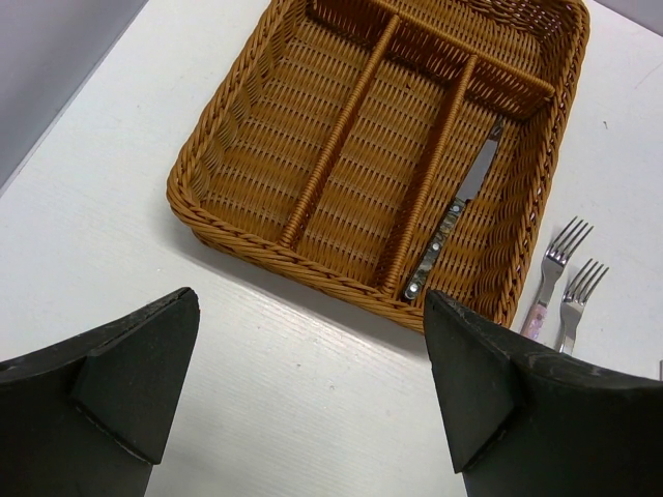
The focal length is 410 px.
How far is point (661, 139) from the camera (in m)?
0.47
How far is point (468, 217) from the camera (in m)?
0.40
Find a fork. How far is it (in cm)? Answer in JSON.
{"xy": [563, 247], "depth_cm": 41.7}
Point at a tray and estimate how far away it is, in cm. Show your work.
Position in the image: (323, 163)
Endpoints: (219, 89), (550, 180)
Size in pixels = √((550 - 219)² + (180 - 89)²) = 343 px
Physical size ≈ 30.0 cm
Distance = focal length × physical size / size in pixels = 410 × 30.0 / 343 = 35.9 cm
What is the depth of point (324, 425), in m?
0.34
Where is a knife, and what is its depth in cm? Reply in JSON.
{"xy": [470, 186], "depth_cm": 40.5}
